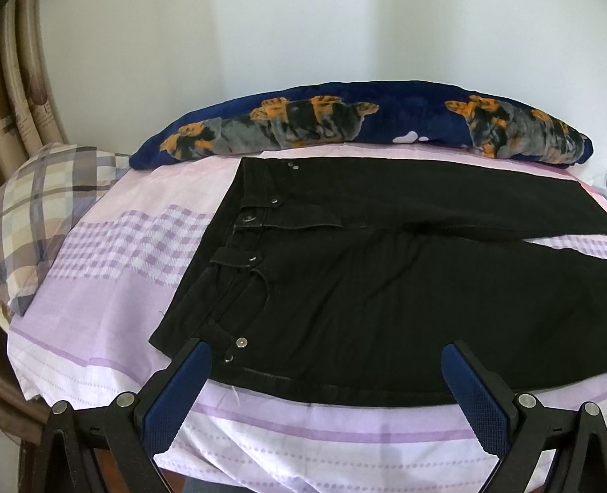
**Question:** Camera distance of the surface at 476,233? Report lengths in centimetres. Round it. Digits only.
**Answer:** 30

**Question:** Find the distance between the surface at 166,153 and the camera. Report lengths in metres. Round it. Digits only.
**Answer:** 0.52

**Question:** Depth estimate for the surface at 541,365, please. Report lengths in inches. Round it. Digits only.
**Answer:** 7

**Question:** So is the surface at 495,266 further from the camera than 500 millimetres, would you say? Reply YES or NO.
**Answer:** NO

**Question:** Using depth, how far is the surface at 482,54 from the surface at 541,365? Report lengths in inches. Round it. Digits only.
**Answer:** 25

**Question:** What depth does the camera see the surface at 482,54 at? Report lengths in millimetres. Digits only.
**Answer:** 410

